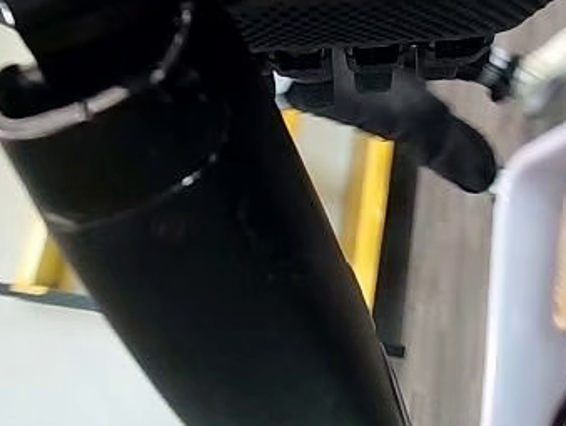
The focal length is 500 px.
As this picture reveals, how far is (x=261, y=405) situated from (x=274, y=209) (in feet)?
0.099

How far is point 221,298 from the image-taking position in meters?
0.063

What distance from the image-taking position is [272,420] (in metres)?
0.074

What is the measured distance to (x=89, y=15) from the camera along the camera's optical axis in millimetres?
54

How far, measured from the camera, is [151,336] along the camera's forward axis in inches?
2.59

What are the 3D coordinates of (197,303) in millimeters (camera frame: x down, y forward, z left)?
(11, 63, 11)

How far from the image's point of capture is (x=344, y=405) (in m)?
0.075

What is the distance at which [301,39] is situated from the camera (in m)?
0.075

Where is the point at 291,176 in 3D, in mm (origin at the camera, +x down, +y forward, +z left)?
(-5, 64, -1)

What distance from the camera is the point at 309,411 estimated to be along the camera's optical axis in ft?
0.242

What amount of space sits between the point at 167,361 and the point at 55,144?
0.104 ft

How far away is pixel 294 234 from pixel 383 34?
3.4 cm

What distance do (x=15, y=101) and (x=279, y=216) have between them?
32 mm

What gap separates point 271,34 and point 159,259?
1.47 inches

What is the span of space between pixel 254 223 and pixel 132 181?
0.047 feet

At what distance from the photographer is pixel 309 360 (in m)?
0.070

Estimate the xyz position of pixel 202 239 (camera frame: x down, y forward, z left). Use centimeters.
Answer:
(0.3, 5.9, 0.9)

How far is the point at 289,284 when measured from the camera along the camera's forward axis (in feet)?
0.212
